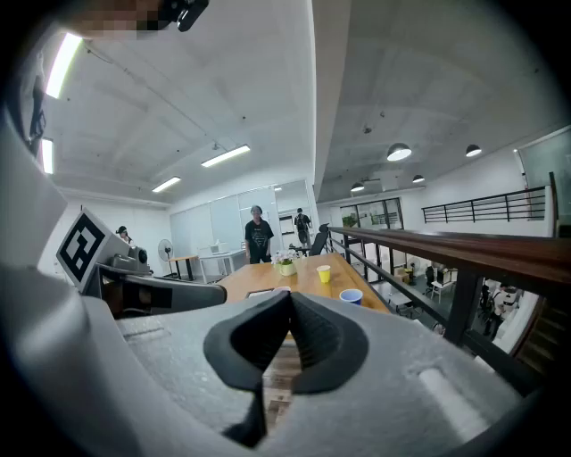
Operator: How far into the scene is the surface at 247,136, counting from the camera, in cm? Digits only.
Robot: 289.1
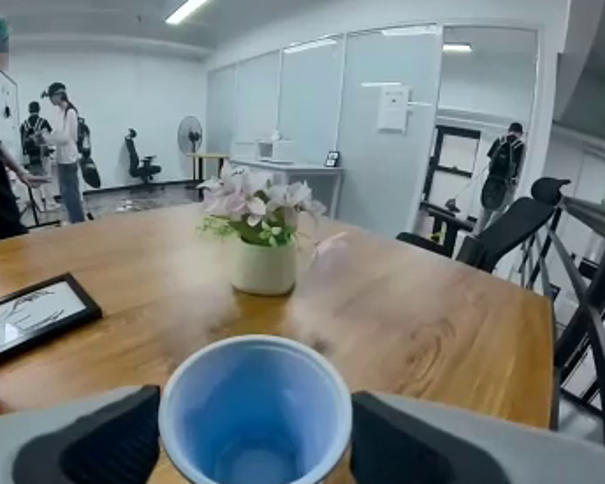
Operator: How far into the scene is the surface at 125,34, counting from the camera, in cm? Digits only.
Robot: 329.8
